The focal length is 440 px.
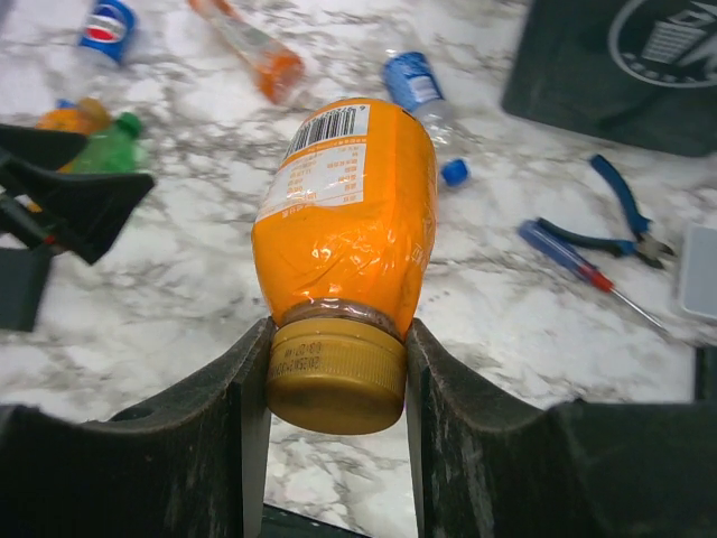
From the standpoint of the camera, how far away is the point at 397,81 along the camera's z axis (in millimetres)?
528

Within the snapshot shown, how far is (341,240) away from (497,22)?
1.983 ft

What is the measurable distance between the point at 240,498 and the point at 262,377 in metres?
0.03

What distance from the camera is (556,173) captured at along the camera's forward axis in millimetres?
537

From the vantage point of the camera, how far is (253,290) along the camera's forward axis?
0.53 meters

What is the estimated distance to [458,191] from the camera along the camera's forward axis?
1.770ft

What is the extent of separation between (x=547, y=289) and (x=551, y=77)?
0.23 metres

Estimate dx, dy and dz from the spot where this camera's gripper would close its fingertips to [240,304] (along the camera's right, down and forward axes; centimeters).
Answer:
(-14.0, 1.9, 37.6)

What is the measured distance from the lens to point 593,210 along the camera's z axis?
1.713 ft

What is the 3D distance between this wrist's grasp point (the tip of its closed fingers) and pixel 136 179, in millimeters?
270

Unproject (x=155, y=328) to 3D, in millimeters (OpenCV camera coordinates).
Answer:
(-249, 68, 525)

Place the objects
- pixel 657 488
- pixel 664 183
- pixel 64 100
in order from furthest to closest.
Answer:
pixel 64 100 > pixel 664 183 > pixel 657 488

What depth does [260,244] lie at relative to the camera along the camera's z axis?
0.460 feet

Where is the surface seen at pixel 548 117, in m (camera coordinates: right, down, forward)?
(0.227, -0.189, 0.531)

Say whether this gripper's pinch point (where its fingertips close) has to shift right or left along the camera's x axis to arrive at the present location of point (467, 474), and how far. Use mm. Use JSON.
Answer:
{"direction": "right", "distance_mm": 22}

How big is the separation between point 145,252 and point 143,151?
0.468 ft

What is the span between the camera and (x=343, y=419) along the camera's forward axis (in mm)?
126

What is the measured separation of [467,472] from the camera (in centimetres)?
6.5

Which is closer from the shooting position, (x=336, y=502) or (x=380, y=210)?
(x=380, y=210)

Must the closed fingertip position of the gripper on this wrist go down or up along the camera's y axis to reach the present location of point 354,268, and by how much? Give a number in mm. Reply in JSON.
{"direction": "up", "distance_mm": 21}

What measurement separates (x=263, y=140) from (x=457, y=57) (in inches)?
11.12

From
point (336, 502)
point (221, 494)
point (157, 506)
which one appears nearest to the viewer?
point (157, 506)

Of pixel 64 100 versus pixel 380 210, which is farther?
pixel 64 100

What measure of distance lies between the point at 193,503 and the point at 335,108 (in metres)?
0.14

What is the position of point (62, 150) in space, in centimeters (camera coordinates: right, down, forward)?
(-26.1, -10.6, 37.7)

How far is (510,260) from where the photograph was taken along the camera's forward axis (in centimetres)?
51.4

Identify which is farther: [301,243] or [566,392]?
[566,392]
